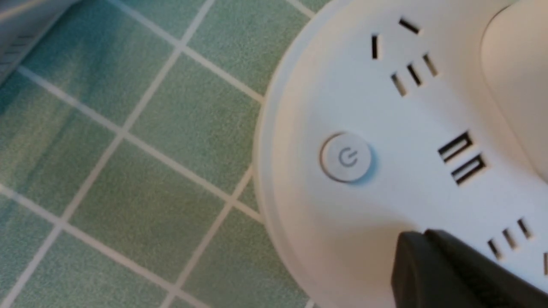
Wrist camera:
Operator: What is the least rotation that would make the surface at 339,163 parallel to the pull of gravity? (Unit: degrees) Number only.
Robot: 90
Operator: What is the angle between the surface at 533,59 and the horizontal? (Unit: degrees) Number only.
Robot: 86
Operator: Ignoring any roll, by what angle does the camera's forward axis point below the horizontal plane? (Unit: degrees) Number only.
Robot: 83
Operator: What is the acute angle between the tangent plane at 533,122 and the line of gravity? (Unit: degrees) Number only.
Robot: 4
